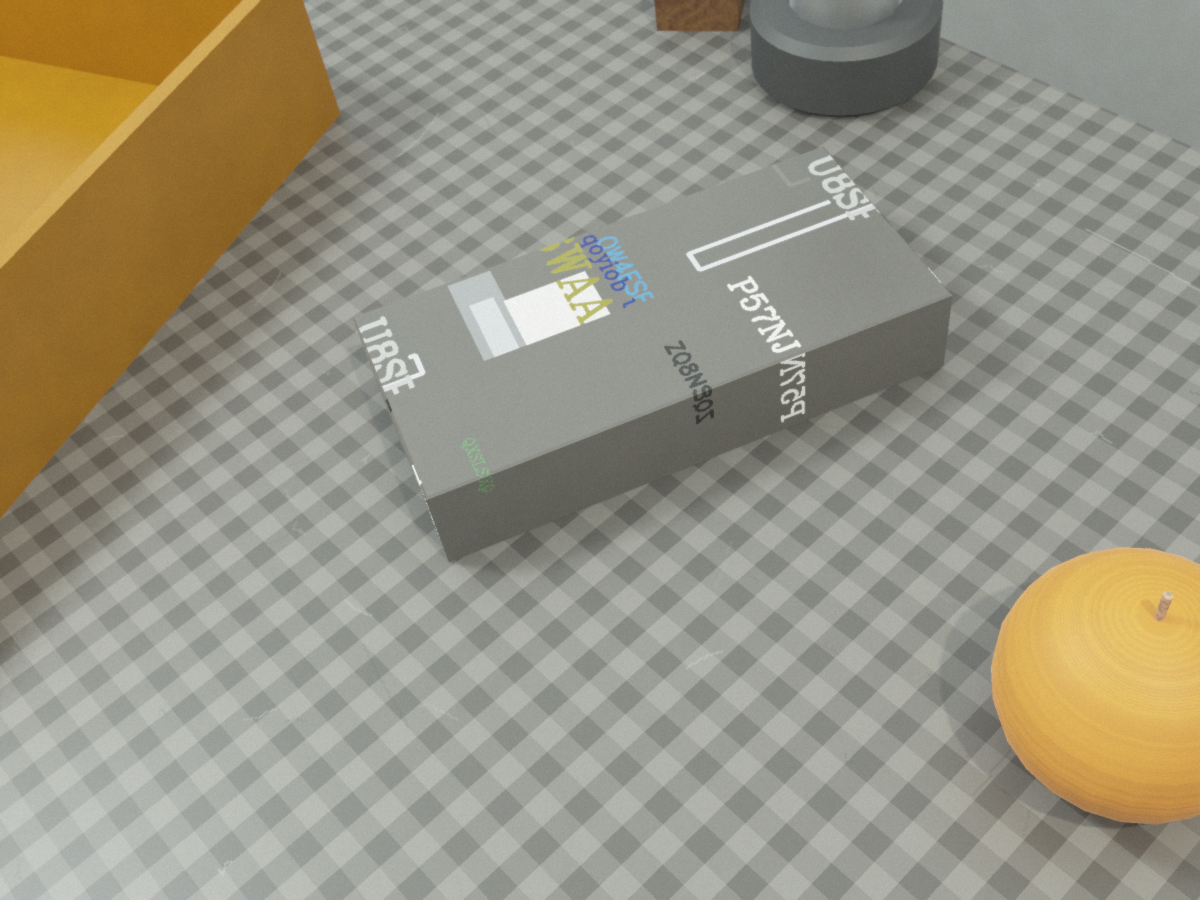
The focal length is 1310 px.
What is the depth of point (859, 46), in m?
0.54
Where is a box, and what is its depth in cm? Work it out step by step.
Position in the image: (649, 347)
Endpoints: (400, 440), (903, 240)
Span in pixels = √((903 − 400)² + (440 − 240)²) = 541 px
Real span ≈ 18.8 cm
Depth = focal length × real span ÷ span in pixels = 1310 × 18.8 ÷ 541 = 45.5 cm
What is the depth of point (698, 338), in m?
0.44
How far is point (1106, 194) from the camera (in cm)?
51.6
